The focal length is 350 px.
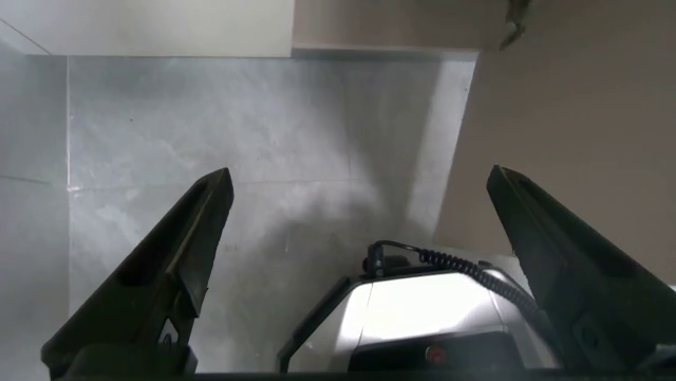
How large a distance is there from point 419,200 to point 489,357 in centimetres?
33.9

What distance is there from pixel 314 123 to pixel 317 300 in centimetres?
36.5

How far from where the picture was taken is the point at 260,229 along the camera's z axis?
70.1 cm

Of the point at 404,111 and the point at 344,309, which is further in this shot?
the point at 404,111

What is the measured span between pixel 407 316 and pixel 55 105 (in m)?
0.706

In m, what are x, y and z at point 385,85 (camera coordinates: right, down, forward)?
(0.102, -0.231, 0.732)

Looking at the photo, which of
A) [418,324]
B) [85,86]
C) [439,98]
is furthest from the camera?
[439,98]

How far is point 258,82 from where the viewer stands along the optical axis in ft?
2.240

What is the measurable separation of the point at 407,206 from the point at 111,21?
23.74 inches

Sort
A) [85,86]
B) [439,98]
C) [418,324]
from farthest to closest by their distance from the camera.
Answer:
[439,98], [85,86], [418,324]

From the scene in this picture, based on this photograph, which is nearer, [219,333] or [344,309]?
[344,309]

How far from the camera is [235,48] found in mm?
524

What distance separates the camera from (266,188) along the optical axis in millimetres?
701

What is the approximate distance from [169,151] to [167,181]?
0.058 metres

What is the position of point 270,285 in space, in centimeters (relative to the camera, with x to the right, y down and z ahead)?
(-13.5, 18.6, 70.6)

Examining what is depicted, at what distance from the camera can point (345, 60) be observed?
70.2 cm

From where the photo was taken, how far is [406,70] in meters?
0.741

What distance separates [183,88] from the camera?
661 mm

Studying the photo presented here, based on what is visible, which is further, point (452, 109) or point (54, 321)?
point (452, 109)

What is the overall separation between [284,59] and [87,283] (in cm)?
56.8

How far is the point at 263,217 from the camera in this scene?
702 millimetres

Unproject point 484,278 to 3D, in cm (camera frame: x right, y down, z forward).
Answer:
(22.3, 12.8, 52.0)

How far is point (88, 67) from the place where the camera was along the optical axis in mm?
633
